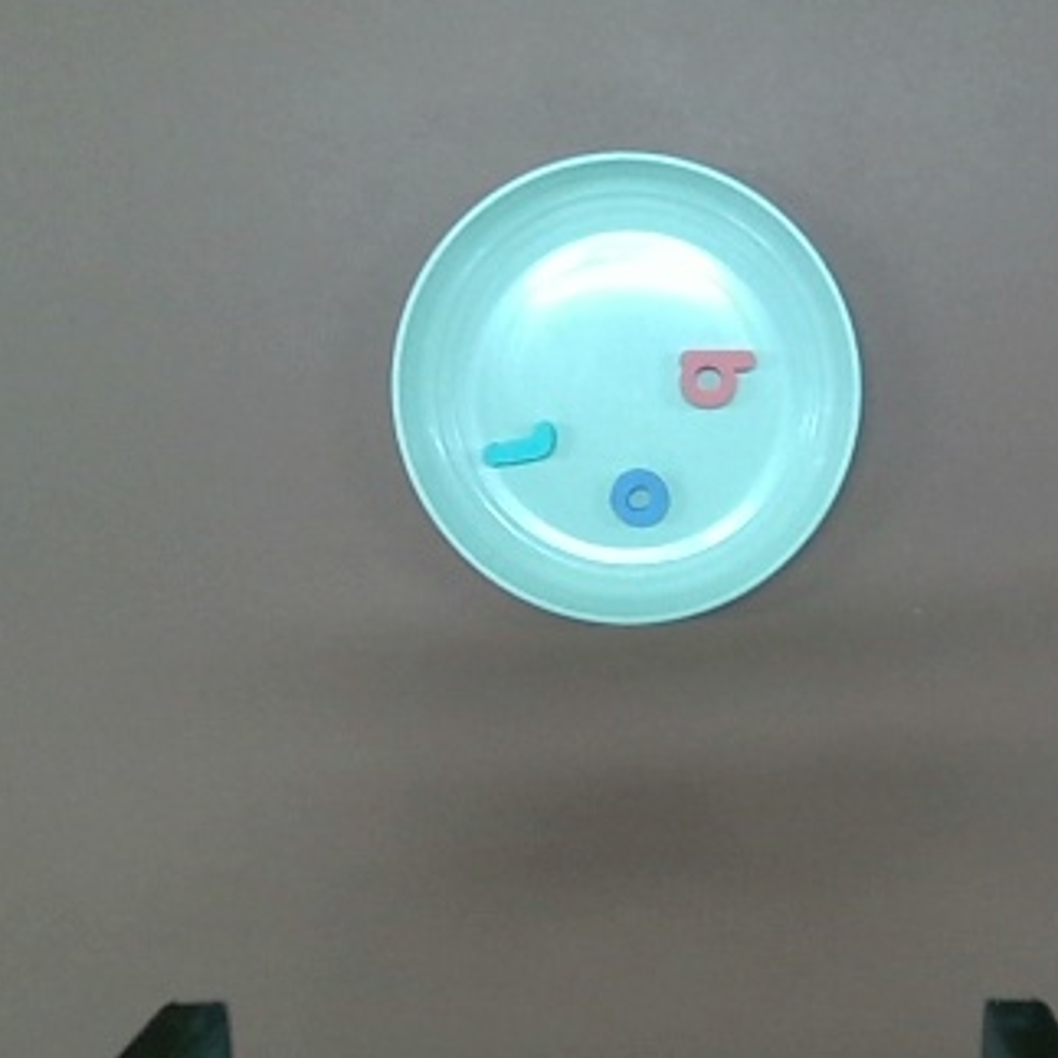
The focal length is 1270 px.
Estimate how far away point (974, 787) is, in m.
0.587
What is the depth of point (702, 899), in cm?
59.7
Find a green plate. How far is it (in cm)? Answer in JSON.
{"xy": [584, 289], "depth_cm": 54.8}
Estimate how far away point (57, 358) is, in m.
0.558
